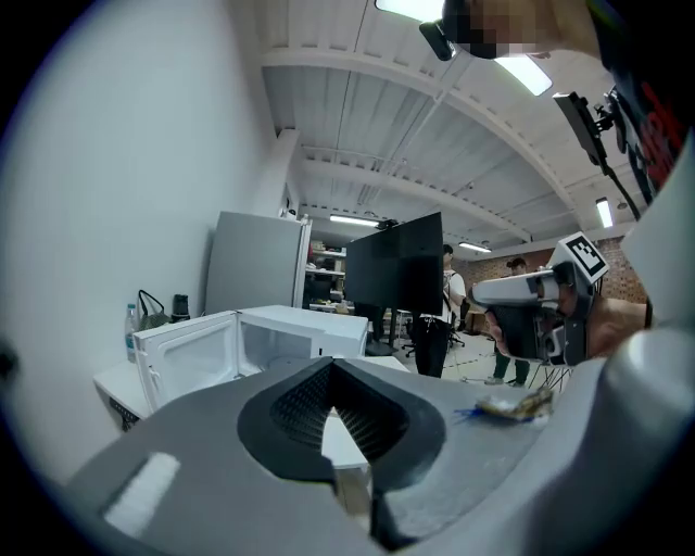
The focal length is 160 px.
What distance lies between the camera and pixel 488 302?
236mm
